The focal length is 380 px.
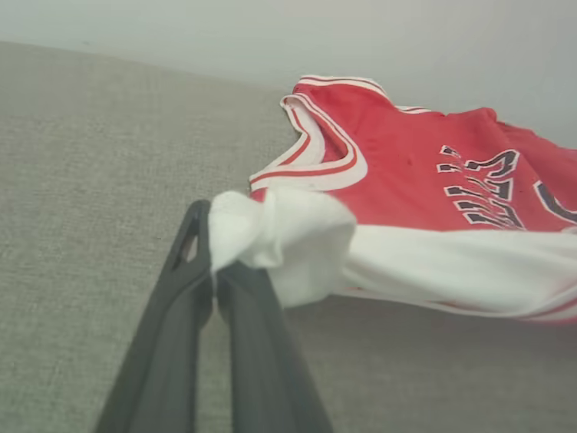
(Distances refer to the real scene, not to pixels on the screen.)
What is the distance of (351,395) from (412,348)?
0.042 m

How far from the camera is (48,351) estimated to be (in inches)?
5.72

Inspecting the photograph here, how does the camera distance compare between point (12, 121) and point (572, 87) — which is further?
point (572, 87)

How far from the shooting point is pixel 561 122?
1.998ft

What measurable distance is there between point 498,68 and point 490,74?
1.2 centimetres

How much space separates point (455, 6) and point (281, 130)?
1.098 feet

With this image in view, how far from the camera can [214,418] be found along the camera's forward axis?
15.1 centimetres

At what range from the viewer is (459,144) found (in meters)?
0.363

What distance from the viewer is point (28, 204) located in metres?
0.187

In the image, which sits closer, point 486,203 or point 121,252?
point 121,252

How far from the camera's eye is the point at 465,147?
0.360 meters

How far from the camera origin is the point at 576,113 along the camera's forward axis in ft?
1.959

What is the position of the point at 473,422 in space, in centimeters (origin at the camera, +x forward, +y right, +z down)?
(18.2, 8.0, 9.0)

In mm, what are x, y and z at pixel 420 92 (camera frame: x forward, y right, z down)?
(560, 190, -180)

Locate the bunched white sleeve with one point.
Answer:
(281, 237)

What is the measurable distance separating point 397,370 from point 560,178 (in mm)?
252

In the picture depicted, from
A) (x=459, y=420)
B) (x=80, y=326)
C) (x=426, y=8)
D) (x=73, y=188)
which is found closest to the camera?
(x=80, y=326)

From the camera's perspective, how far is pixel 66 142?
0.748ft
